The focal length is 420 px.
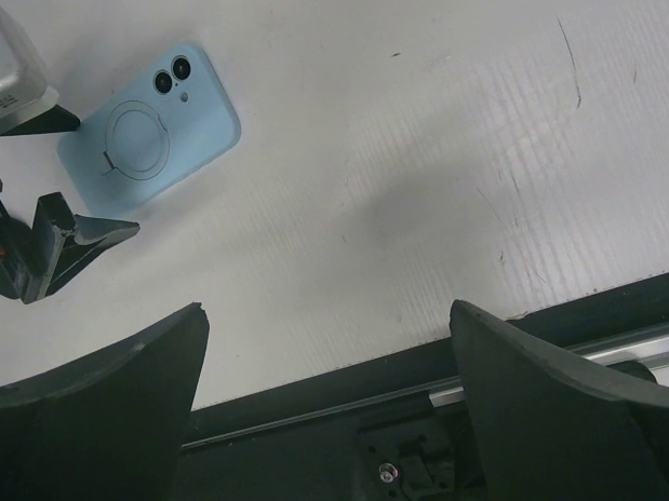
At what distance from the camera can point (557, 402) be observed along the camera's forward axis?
78 mm

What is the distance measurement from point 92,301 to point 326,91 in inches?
10.68

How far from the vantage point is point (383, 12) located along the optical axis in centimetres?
24.9

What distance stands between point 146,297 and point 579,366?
1.093 feet

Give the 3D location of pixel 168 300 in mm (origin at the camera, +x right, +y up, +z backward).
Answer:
(-136, -41, -342)

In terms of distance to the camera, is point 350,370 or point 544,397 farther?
point 350,370

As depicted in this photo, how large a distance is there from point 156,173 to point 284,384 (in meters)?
0.190

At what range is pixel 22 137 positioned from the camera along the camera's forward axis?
34.5cm

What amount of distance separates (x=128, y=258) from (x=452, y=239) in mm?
256

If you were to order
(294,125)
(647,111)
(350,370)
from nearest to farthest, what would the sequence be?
(647,111), (294,125), (350,370)

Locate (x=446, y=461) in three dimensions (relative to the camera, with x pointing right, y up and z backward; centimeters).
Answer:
(7.9, -14.8, -29.2)

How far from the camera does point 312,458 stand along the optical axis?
0.335 m

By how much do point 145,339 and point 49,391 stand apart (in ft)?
0.105

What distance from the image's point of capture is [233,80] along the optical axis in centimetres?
28.4

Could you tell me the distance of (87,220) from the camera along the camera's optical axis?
0.251 meters

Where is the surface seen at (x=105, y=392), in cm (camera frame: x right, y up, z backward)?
(-4.5, -2.8, -8.1)

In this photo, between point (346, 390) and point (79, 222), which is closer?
point (79, 222)

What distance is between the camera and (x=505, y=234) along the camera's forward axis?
26.0 cm

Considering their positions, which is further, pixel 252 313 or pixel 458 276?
pixel 252 313

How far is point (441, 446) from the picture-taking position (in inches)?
11.91

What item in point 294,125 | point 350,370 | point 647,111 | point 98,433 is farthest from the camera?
point 350,370

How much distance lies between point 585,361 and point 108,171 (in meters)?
0.341

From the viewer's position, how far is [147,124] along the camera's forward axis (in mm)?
306
